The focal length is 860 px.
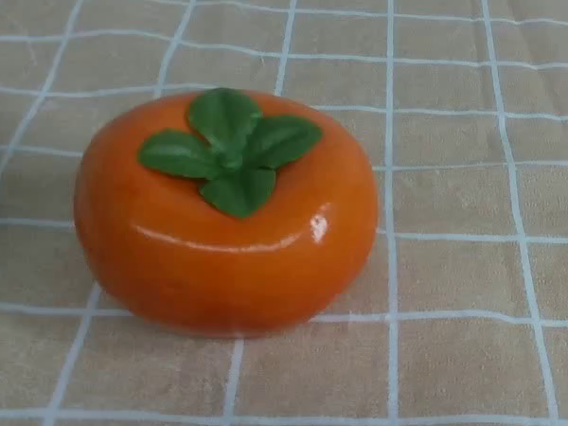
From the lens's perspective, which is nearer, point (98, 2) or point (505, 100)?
point (505, 100)

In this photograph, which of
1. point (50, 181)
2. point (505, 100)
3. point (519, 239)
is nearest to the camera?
point (519, 239)

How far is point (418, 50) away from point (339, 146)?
0.16m

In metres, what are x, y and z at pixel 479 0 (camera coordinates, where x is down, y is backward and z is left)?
(-0.110, -0.437, -0.101)

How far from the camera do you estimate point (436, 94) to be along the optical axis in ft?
1.23

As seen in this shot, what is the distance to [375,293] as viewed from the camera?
28.9 cm

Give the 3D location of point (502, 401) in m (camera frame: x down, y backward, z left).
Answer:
(0.058, -0.254, -0.066)

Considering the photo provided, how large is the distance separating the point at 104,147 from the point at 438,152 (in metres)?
0.14

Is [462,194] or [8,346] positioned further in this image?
[462,194]

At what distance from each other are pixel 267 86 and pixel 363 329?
14.4cm

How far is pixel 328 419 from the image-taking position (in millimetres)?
253

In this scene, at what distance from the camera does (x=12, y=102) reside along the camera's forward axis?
0.38 metres

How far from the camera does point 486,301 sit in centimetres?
28.4

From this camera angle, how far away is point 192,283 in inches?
9.52

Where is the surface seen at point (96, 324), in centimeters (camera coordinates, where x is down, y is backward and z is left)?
(3.5, -28.5, 5.8)

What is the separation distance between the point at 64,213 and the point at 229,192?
101 mm

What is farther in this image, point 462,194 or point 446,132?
point 446,132

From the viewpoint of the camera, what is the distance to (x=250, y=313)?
0.25 metres

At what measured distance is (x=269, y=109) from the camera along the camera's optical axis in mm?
272

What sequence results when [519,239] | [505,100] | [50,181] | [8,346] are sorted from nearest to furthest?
[8,346]
[519,239]
[50,181]
[505,100]

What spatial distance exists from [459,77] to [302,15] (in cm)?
8.9

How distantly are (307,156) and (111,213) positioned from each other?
57 mm

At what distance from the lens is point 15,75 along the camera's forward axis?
39.2 cm
